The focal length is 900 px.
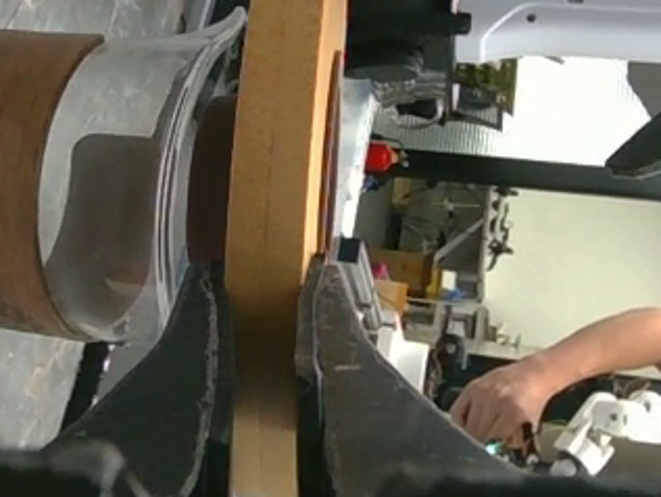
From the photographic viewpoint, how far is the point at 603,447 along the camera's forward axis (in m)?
1.12

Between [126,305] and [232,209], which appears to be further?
[126,305]

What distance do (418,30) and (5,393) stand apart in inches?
11.96

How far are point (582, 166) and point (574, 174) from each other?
0.259ft

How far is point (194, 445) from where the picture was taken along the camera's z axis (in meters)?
0.07

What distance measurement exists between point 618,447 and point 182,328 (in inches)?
43.62

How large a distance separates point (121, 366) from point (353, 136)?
1.962ft

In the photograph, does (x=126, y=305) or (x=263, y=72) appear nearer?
(x=263, y=72)

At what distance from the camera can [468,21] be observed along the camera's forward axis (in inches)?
20.37

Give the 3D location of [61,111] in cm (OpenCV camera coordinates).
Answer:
(-5.3, -2.7, 17.2)

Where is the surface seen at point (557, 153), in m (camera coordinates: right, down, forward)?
(1.090, -0.467, 4.405)

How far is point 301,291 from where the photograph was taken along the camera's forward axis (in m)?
0.12

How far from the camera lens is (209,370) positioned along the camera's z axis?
0.312 ft

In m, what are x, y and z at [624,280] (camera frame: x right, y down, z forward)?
(1.369, 0.142, 4.342)

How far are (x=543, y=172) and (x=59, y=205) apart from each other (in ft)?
14.27

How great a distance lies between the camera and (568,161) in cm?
438.1

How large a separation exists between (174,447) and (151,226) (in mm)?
101

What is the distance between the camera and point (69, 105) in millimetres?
172

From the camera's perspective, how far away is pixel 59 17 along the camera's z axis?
0.37m

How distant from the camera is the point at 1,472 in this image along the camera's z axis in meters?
0.03
